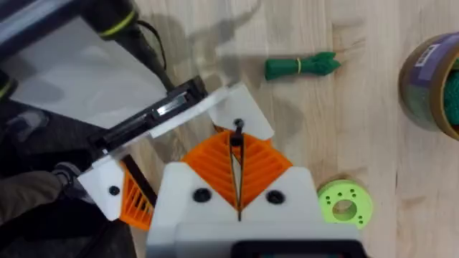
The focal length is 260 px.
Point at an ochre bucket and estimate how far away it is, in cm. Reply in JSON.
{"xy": [437, 85], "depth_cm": 28.8}
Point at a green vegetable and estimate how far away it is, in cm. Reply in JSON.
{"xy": [301, 66], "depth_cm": 36.1}
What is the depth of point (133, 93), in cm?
18.2
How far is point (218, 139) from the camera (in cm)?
18.8
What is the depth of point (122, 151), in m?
0.251
